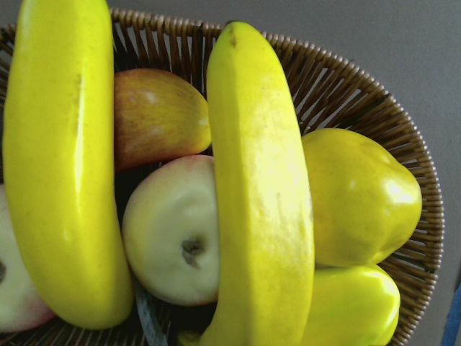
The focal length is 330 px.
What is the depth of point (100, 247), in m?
0.141
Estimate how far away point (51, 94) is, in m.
0.130
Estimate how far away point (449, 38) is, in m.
0.217
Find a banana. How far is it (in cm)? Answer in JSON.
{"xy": [264, 208], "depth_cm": 12.7}
